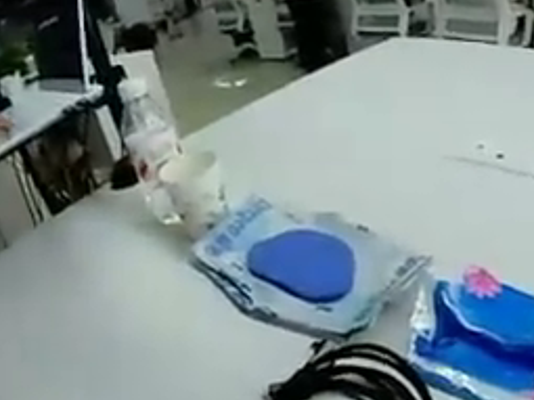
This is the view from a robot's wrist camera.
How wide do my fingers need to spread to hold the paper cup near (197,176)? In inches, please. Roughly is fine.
2 in.
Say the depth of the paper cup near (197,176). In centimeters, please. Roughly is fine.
43 cm.
